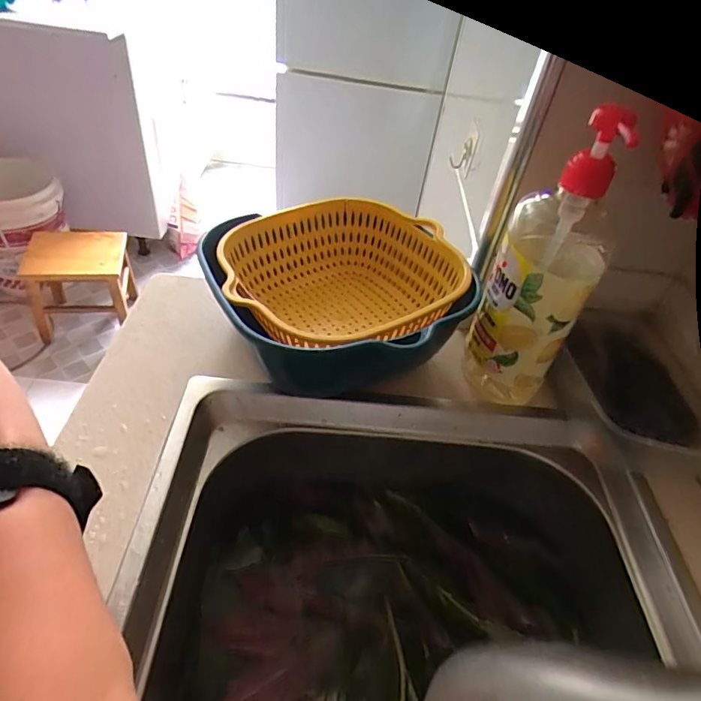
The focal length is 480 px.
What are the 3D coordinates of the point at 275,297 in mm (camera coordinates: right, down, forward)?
(-89, -62, 567)

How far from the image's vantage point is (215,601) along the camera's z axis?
0.42 metres

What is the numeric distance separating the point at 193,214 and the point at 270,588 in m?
1.89

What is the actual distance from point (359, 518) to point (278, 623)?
0.430ft

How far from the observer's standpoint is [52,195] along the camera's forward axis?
156.1 centimetres

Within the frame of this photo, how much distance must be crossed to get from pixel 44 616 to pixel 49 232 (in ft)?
5.53

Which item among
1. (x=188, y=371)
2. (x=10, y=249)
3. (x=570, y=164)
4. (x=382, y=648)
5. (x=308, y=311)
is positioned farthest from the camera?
(x=10, y=249)

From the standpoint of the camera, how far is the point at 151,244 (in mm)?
1985

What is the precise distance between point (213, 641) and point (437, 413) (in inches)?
11.08

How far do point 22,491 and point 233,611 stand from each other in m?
0.28

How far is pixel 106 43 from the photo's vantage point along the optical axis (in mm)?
1393

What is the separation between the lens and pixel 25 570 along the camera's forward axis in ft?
0.56

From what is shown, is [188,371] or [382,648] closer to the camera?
[382,648]

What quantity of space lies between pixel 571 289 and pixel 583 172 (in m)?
0.09

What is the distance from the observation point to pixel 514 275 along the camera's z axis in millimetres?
419

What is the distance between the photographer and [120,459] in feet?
1.34

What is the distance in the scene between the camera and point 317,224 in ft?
1.93

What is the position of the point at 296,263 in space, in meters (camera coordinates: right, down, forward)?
(-0.066, -0.106, 0.590)

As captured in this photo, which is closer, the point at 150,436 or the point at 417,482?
the point at 150,436

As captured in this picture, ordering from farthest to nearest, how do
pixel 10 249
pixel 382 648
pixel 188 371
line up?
1. pixel 10 249
2. pixel 188 371
3. pixel 382 648

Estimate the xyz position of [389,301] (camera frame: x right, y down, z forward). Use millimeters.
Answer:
(46, -59, 576)

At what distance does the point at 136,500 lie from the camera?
0.38m

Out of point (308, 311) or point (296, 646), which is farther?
point (308, 311)
